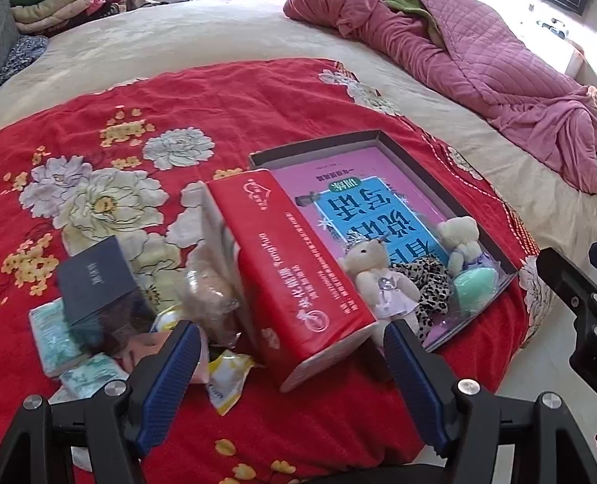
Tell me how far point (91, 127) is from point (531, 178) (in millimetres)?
887

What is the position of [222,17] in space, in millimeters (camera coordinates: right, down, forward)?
(-302, -902, 989)

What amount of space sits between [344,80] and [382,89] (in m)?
0.095

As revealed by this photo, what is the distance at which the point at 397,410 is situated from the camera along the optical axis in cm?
24.6

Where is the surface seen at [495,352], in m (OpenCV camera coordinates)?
(0.224, 0.125, 0.288)

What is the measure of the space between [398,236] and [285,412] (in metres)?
0.240

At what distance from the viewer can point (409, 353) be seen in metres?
0.094

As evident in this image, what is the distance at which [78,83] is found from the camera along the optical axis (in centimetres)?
57.6

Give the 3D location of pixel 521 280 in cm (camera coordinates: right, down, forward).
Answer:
(30.5, 5.2, 34.5)

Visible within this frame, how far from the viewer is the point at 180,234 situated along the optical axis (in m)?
0.332

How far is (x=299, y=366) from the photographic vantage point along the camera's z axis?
7.55 inches

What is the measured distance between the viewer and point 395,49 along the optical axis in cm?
77.8

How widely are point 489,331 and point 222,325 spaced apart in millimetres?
289

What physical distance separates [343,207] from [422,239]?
10.8 centimetres

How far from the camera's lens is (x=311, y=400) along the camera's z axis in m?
0.245

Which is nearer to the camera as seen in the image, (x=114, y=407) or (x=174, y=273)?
(x=114, y=407)

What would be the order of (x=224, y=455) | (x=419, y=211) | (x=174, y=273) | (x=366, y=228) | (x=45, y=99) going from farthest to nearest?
(x=45, y=99), (x=419, y=211), (x=366, y=228), (x=174, y=273), (x=224, y=455)

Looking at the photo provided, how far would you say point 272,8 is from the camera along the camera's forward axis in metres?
1.162

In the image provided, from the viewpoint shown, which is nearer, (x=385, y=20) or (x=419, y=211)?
(x=419, y=211)

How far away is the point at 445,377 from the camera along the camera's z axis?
0.080m

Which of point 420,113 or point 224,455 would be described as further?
point 420,113

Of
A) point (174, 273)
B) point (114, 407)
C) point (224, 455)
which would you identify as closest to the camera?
point (114, 407)

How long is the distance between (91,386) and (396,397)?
0.265 metres
